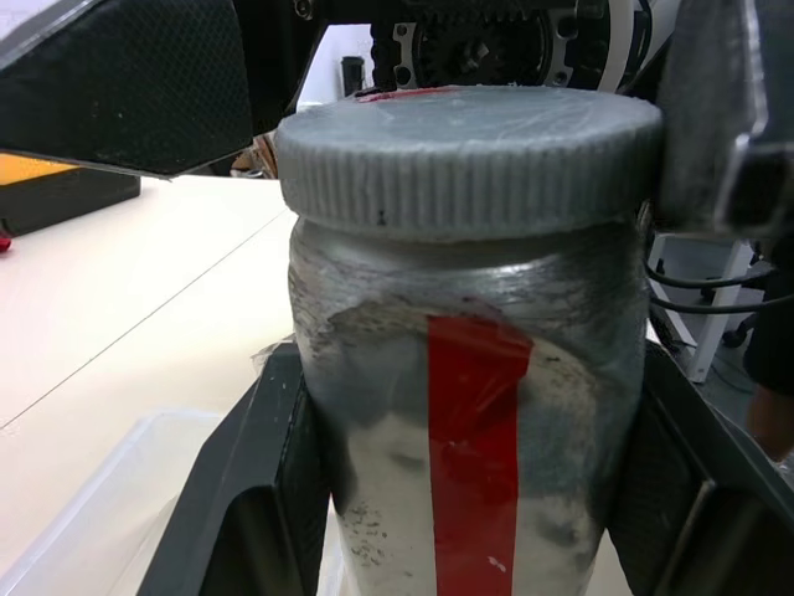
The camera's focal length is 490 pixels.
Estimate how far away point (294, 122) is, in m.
0.064
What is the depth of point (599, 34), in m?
0.112
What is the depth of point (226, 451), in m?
0.063
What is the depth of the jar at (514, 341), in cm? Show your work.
Physical size ~ 4.5 cm
Edges: (297, 341), (642, 341)
Apparent size = 642 - 297 = 345 px
Distance from the camera = focal length * physical size / apparent size = 490 * 4.5 / 345 = 6.4 cm
